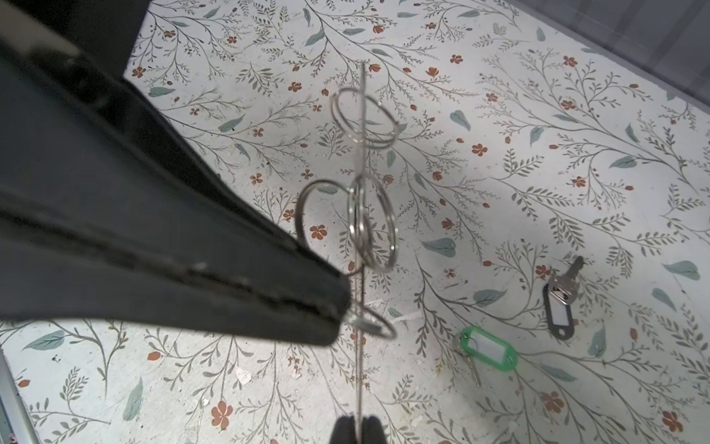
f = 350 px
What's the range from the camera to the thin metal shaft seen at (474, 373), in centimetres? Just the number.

28.3

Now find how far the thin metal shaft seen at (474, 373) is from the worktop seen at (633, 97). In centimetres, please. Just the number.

38.0

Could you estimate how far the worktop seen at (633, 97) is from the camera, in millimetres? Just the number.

425

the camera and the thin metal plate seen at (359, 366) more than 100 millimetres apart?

Yes.

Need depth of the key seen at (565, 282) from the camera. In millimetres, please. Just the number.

314

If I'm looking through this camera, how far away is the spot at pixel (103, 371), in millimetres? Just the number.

291

